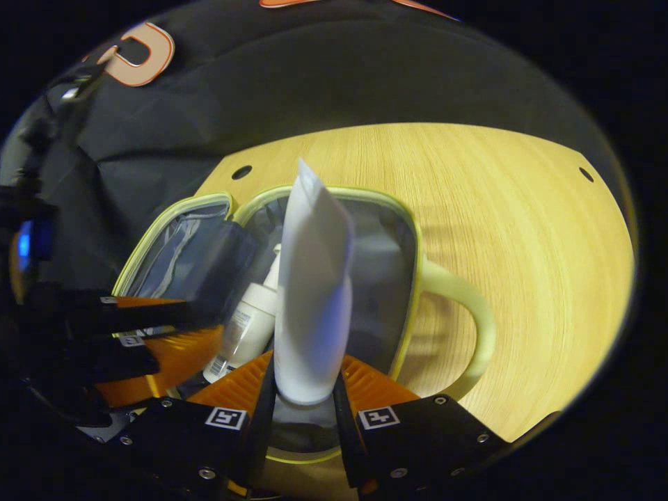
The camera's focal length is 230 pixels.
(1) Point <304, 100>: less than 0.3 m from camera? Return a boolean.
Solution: False
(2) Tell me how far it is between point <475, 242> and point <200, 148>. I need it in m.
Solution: 0.64 m
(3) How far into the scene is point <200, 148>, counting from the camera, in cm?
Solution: 48 cm
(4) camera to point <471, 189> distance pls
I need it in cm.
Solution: 30 cm
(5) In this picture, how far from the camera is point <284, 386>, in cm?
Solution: 10 cm
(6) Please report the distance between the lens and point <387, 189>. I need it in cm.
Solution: 34 cm
